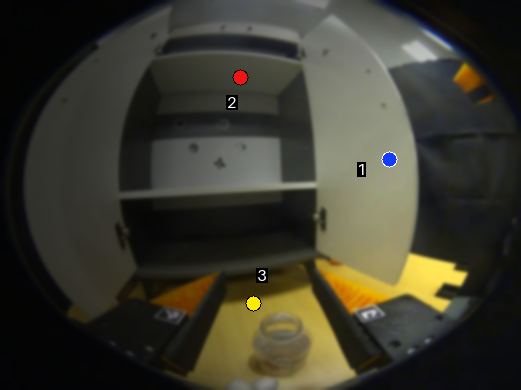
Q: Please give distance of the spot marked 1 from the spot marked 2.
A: 546 millimeters
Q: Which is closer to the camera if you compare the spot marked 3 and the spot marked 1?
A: the spot marked 1
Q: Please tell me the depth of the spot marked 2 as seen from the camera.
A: 465 millimeters
